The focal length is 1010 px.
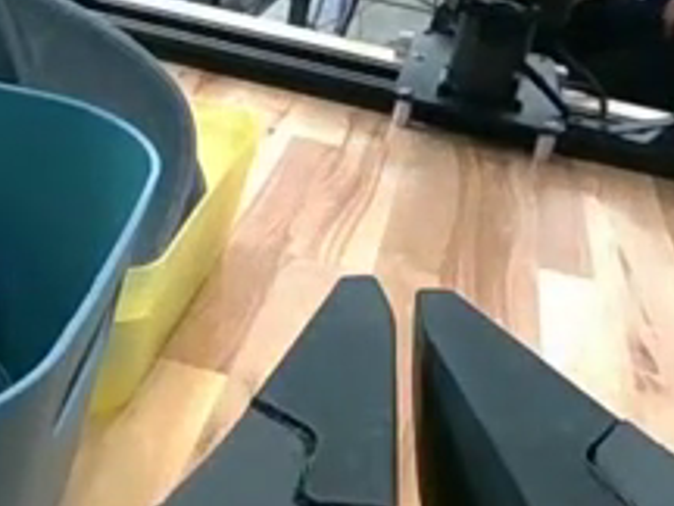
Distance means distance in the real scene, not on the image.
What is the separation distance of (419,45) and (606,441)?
2.637 ft

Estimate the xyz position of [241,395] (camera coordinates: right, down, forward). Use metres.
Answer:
(-0.039, 0.057, 0.417)

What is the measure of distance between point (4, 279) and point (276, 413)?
0.29 m

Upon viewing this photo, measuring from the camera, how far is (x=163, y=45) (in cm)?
77.5

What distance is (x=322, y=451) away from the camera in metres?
0.07

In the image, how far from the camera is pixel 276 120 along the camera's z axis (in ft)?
2.32

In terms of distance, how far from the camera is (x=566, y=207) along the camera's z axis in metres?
0.67

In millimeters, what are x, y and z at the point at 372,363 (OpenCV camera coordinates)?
(3, 9, 86)

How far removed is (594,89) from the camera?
84.7 centimetres

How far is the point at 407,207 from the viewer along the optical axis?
615mm

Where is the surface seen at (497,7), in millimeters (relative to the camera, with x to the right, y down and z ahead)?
(117, -180, 727)

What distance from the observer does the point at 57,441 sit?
0.815ft

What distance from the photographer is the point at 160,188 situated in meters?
0.31

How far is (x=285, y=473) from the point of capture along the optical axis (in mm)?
67

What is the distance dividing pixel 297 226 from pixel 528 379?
1.582ft

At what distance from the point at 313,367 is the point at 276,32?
788 millimetres

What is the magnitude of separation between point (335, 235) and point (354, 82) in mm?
239
